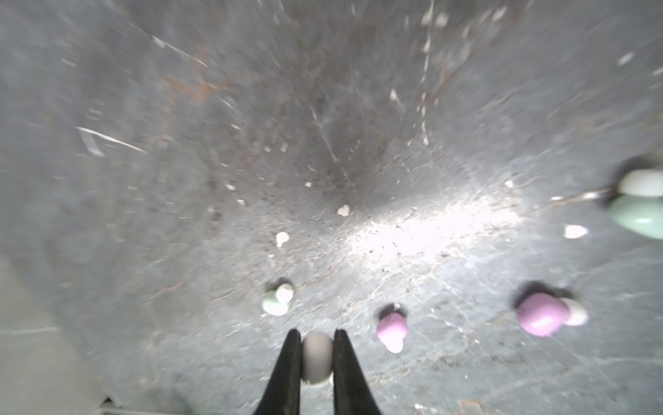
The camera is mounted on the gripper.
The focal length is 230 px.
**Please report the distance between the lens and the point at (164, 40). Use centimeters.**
14.5 centimeters.

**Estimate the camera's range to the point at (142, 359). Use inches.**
12.5 inches.

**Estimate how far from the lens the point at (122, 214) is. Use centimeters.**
22.0 centimeters.

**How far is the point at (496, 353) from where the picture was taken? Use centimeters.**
14.7 centimeters.

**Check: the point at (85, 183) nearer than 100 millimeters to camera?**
No.

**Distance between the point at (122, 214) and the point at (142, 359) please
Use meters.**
0.218 meters.

